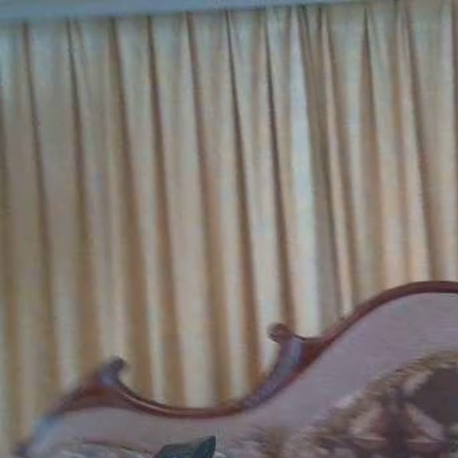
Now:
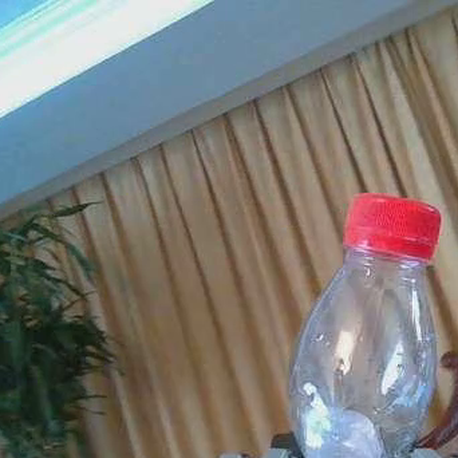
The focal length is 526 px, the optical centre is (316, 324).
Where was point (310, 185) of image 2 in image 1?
[185, 124]
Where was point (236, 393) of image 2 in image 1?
[49, 318]
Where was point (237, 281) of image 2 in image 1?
[81, 201]
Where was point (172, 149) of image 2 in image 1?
[38, 34]
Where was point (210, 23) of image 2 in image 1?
out of view
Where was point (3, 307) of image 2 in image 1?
out of view
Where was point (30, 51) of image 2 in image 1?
out of view
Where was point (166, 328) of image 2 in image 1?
out of view
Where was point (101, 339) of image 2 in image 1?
out of view
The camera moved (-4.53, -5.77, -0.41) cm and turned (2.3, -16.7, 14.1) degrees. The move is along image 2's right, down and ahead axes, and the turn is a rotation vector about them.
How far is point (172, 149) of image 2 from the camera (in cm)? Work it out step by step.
In image 1: (38, 34)
Lens distortion: too large to triangulate
Depth ≈ 258.5 cm
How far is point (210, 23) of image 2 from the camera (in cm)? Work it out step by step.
In image 1: out of view, so can't triangulate
Depth ≈ 176.0 cm
